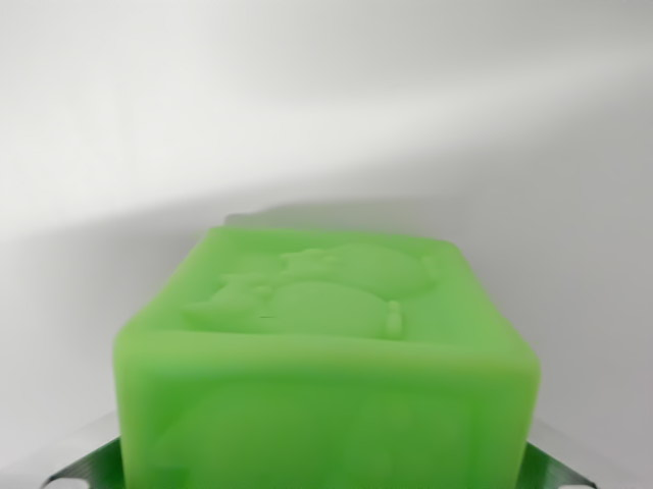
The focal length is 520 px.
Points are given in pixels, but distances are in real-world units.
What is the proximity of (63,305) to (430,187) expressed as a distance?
91mm

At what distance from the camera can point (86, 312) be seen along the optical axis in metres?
0.125

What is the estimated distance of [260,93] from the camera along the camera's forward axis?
0.360 feet

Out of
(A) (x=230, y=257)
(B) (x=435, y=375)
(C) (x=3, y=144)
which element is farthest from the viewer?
(C) (x=3, y=144)

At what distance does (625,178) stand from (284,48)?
0.261 ft

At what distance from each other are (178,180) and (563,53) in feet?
0.283

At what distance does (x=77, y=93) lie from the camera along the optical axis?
0.361 ft

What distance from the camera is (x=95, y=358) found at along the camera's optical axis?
0.129m

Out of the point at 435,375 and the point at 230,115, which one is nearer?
the point at 435,375

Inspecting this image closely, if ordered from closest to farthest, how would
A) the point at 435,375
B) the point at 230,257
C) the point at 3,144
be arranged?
the point at 435,375
the point at 230,257
the point at 3,144

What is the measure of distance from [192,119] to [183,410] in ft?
0.214

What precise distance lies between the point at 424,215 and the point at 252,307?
0.179 ft

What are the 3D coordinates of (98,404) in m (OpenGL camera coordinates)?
(-0.060, -0.041, -0.133)

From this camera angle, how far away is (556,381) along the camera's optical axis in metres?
0.130

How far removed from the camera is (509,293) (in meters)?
0.123

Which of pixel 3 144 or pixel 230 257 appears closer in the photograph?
pixel 230 257

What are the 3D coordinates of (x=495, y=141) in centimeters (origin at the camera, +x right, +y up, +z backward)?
(3.5, 2.3, -11.3)

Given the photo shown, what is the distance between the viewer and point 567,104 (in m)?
0.110

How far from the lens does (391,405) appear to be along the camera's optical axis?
0.070 m

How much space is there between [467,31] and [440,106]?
0.051ft

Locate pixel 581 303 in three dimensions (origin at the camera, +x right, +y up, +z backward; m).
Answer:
(0.059, -0.013, -0.124)

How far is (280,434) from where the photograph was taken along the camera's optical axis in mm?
72

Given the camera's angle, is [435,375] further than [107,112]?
No
